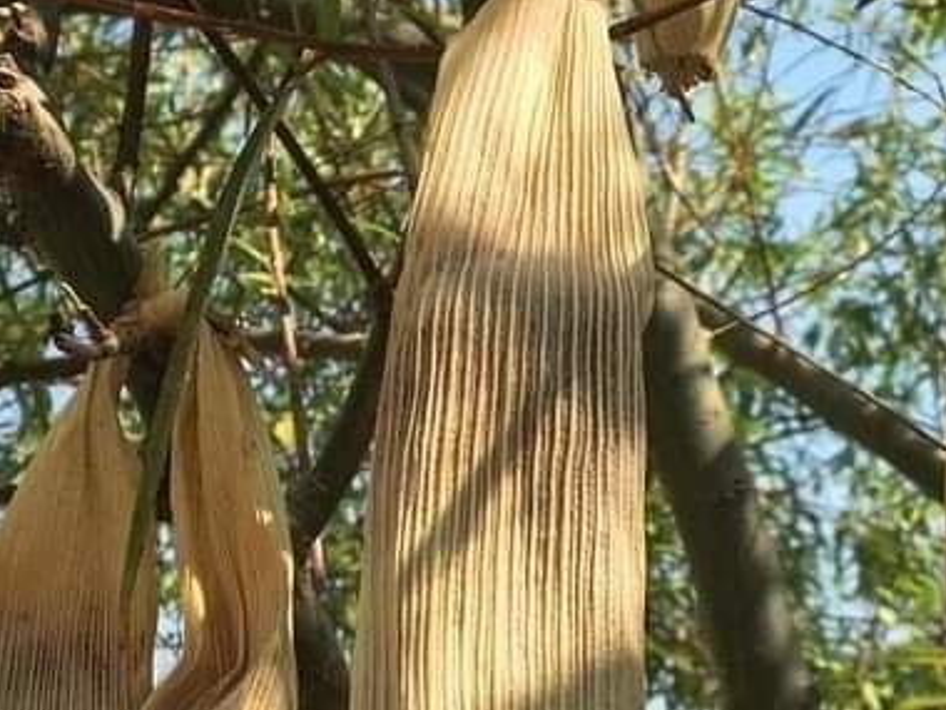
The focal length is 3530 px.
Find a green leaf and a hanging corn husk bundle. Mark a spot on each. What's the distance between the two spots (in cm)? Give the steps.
Green leaf: pixel (187, 330), depth ≈ 70.7 cm
Hanging corn husk bundle: pixel (509, 554), depth ≈ 66.6 cm
Gap in the image plane ≈ 7.9 cm
Depth gap = 70.7 − 66.6 = 4.1 cm
Total distance = √(gap in the image plane² + depth gap²) = √(7.9² + 4.1²) = 8.9 cm
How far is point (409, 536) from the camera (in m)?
0.668
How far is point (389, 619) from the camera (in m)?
0.667
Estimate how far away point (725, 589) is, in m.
0.940
